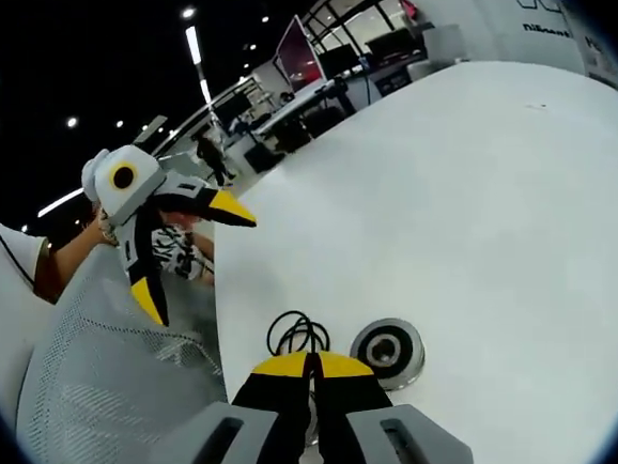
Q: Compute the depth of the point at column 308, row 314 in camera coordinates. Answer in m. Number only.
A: 0.177
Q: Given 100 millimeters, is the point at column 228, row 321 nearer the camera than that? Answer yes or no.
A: no
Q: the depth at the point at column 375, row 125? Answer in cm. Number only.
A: 40.7
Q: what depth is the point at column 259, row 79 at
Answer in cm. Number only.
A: 345.1
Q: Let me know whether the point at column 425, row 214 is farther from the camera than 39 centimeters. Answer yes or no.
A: no
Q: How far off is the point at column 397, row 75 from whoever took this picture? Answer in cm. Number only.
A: 144.3
